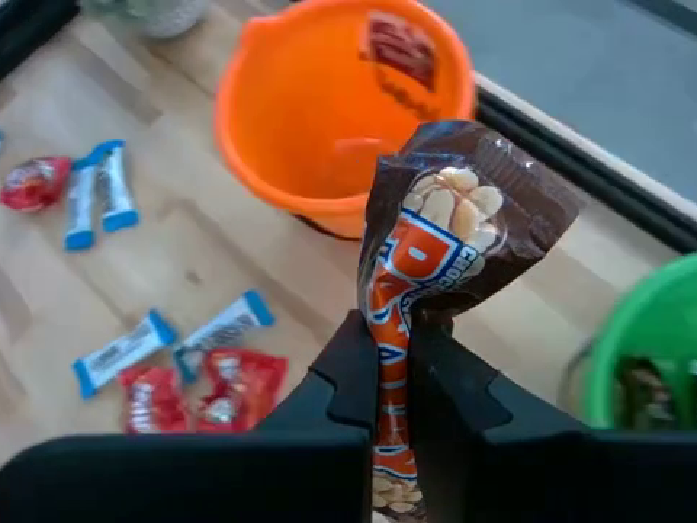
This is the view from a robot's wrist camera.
Which way, rightward or leftward in the camera's view, must the red packet located at (37, 180) be slid to knock into the brown packet located at (469, 211)? Rightward
If the brown packet located at (469, 211) is struck on the side facing toward the red packet located at (37, 180), which way does it get knocked from the camera's view, right or left? Right
